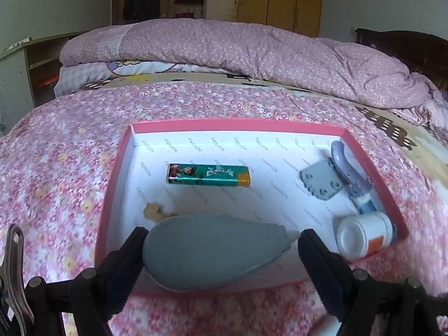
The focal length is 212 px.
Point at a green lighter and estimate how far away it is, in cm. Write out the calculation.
Location: (209, 174)
Edge pixels: (167, 174), (250, 176)
Size in the image = √((250 - 167)² + (176 - 174)²) = 83 px
Physical size ≈ 8.0 cm
Distance = focal length × physical size / size in the image = 212 × 8.0 / 83 = 20.4 cm
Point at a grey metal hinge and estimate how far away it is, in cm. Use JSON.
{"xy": [321, 180], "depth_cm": 21.9}
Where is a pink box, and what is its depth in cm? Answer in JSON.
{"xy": [117, 178], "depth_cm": 17.5}
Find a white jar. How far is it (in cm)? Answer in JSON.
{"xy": [364, 235], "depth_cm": 13.9}
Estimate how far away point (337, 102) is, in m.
0.509
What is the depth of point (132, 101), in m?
0.379
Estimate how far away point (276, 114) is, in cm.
36.2
